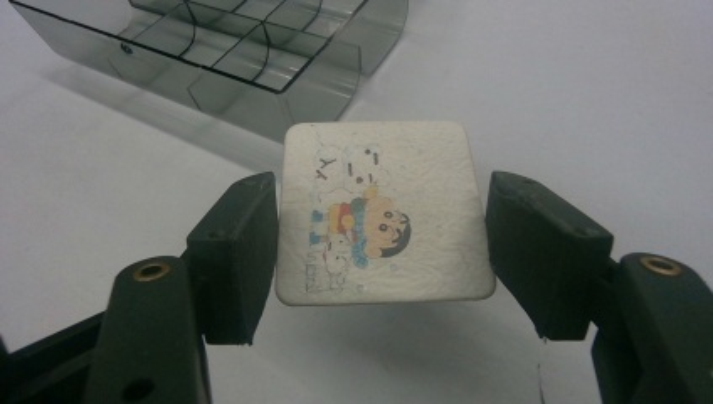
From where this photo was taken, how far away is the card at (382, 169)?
10.1 centimetres
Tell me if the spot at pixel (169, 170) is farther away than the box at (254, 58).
no
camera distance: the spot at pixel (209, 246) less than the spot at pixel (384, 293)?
yes
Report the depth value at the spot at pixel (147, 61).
17.3 centimetres
